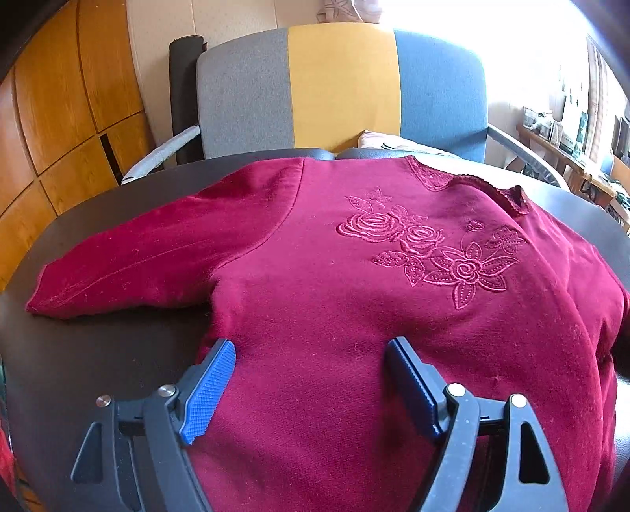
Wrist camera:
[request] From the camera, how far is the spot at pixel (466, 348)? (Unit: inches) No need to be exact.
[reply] Roughly 4 in from the viewpoint.
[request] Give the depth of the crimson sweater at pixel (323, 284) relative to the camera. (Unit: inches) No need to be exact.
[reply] Somewhere near 5 in.
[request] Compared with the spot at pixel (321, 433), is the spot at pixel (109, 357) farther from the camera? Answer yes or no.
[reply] yes
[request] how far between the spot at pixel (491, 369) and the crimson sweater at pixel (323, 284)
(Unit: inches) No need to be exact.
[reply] That's roughly 4 in.
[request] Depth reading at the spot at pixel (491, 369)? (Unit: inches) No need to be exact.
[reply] I'd estimate 3 in.
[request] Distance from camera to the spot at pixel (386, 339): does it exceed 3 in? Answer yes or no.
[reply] yes
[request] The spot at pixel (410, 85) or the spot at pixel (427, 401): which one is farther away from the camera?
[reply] The spot at pixel (410, 85) sits farther back.
